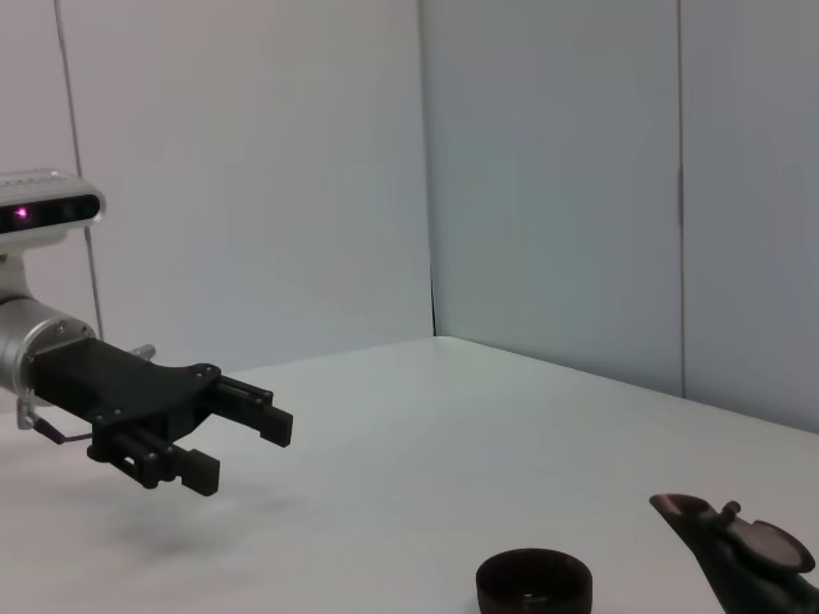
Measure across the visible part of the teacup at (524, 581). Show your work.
Physical span ~ 5.3 cm
Edges: (476, 581), (591, 581)
Span in pixels = 591 - 476 = 115 px
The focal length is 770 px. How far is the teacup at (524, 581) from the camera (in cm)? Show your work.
Distance = focal length * physical span / span in pixels = 770 * 5.3 / 115 = 35.5 cm
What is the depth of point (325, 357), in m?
0.918
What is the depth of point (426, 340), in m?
0.991
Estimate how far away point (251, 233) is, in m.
0.858
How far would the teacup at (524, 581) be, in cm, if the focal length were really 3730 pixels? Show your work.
Distance = focal length * physical span / span in pixels = 3730 * 5.3 / 115 = 171.9 cm
